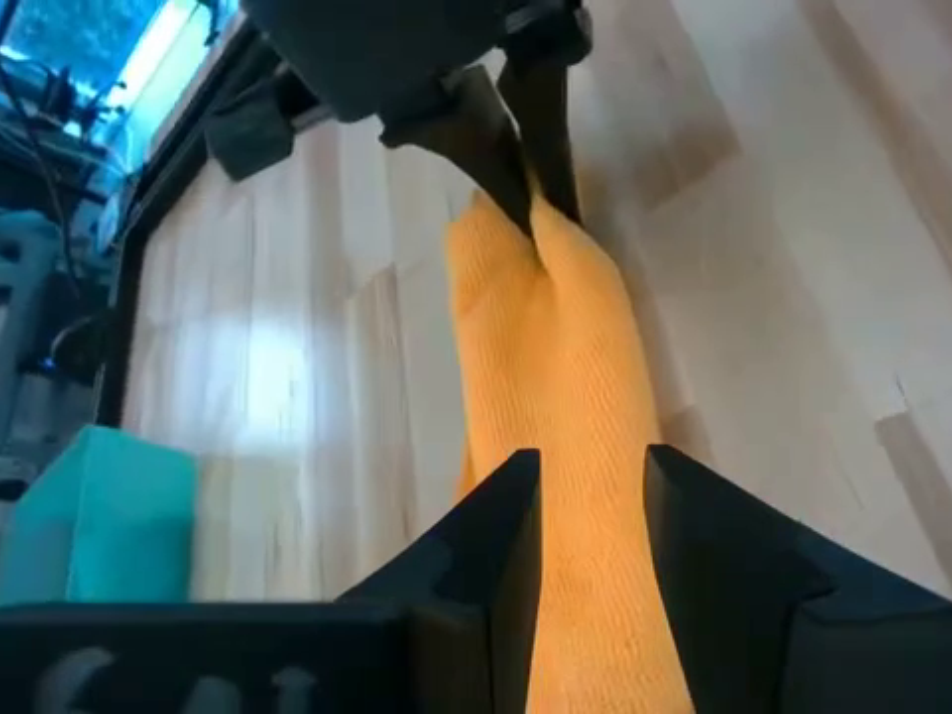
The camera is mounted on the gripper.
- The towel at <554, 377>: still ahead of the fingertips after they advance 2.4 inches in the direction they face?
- yep
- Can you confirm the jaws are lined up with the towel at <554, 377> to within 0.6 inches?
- nope
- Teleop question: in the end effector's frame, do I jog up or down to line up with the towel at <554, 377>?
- down
